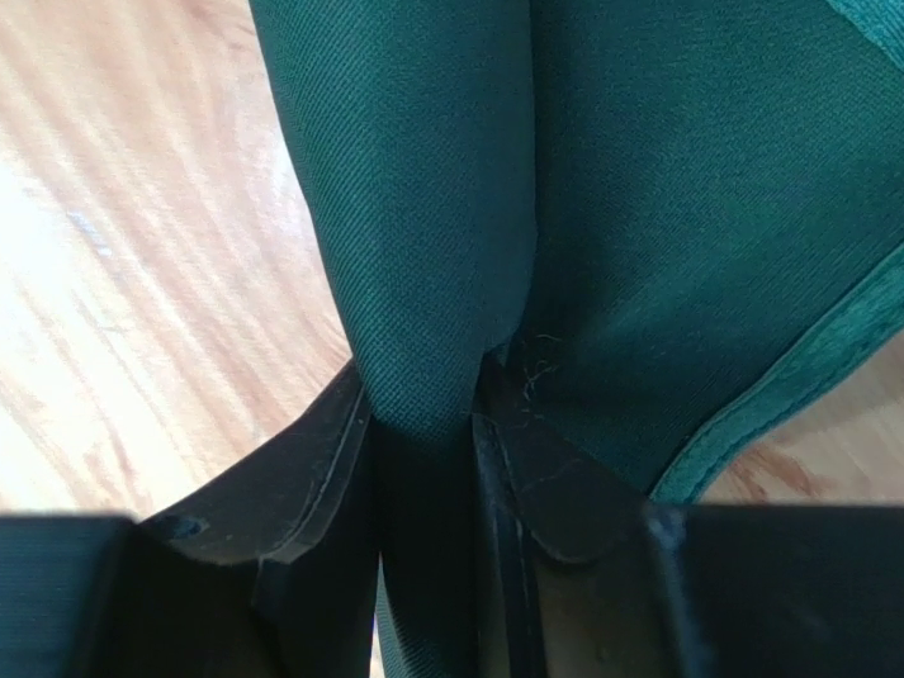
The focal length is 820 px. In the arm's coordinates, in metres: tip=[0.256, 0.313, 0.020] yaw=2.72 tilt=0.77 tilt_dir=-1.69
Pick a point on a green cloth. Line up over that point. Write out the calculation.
Green cloth: at (671, 148)
Spot straight below the gripper: (436, 364)
Gap right in the image ≈ 0.042 m
Gap up in the image ≈ 0.041 m
Image right, in the arm's axes = (cos(yaw), sin(yaw)) = (cos(2.72), sin(2.72)) = (-0.912, 0.409)
Image up, in the arm's axes = (-sin(yaw), cos(yaw)) = (-0.409, -0.912)
Move = gap right × image right + gap up × image up = 0.042 × (-0.912, 0.409) + 0.041 × (-0.409, -0.912) = (-0.055, -0.020) m
Goal = tip + move = (0.256, 0.313) + (-0.055, -0.020) = (0.201, 0.293) m
Distance to move = √((-0.055)² + (-0.020)²) = 0.059 m
Lined up before the move (within 0.02 m)? 0.059 ≥ 0.02, so no
